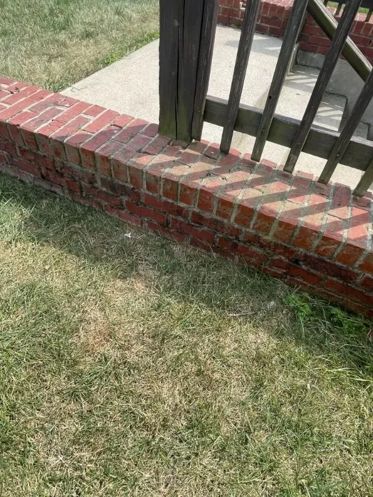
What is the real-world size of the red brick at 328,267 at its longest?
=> About 0.6 feet
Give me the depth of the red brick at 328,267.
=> About 4.2 feet
